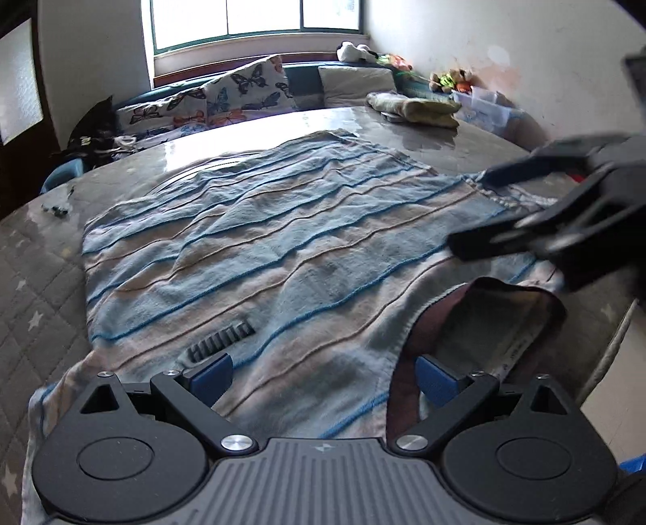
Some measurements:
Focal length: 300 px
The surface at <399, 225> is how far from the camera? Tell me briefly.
Its depth is about 27 cm.

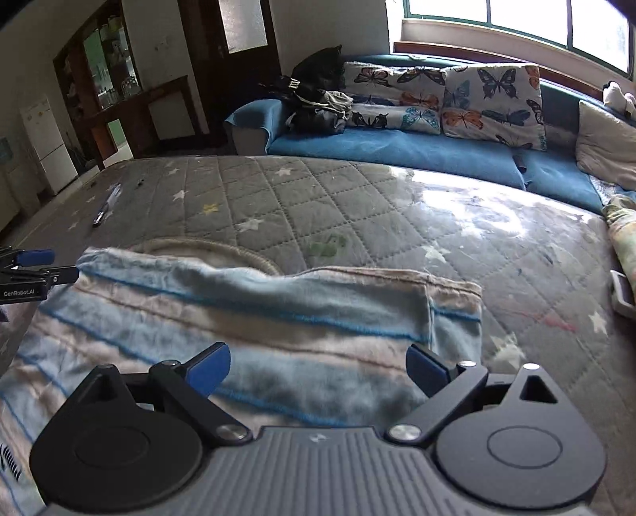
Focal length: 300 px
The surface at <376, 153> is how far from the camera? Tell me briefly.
Its depth is about 112 cm.

